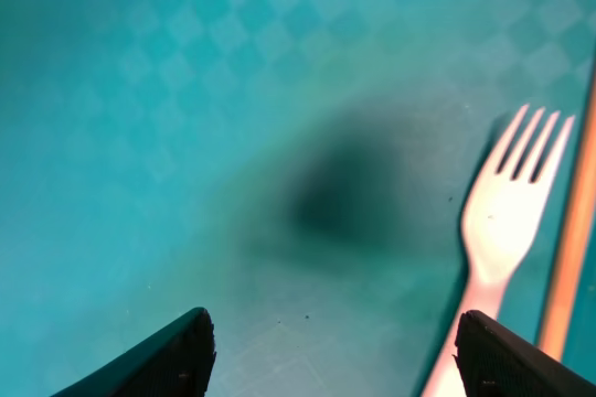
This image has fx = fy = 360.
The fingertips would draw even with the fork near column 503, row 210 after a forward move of 4.0 cm.
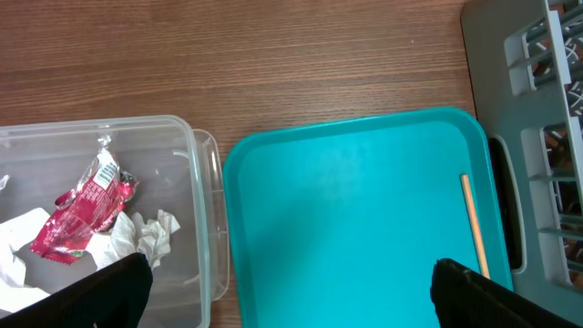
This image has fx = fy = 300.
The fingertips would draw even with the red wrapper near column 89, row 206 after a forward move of 17.7 cm.
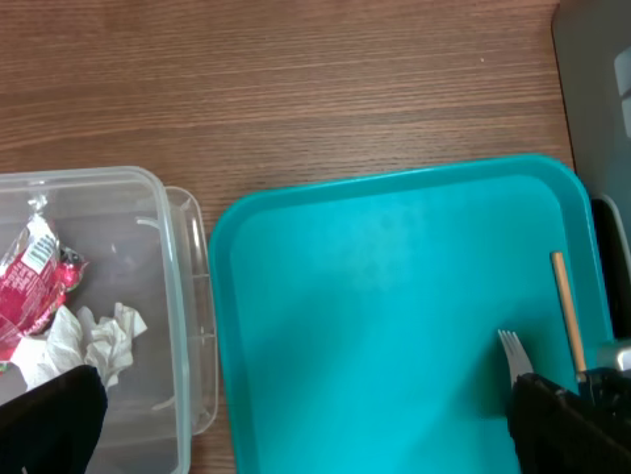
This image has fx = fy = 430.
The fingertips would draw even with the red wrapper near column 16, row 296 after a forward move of 17.7 cm.
